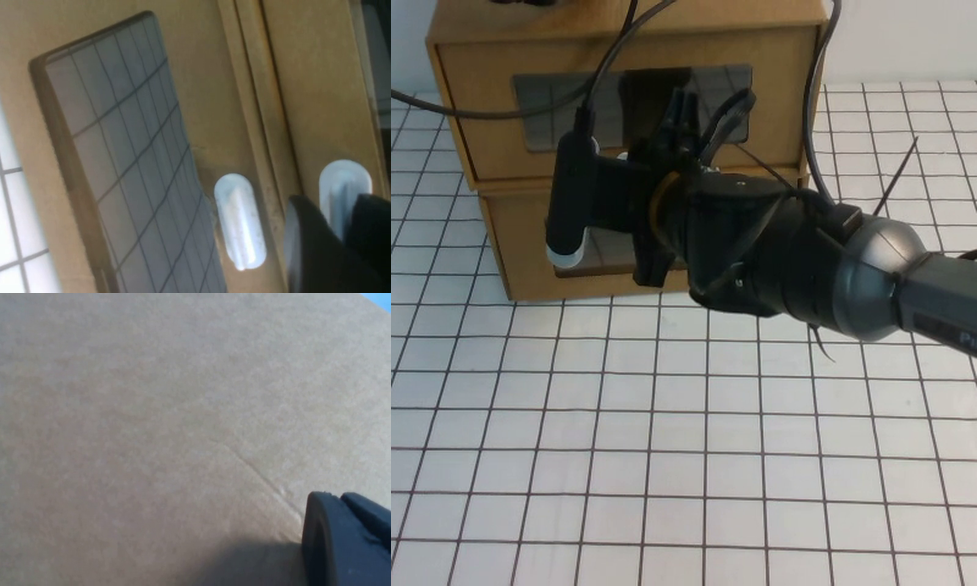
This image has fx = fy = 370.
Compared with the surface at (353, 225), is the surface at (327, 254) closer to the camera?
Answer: Yes.
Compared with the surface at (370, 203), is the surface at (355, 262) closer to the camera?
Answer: Yes.
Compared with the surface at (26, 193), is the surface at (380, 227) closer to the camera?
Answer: Yes.
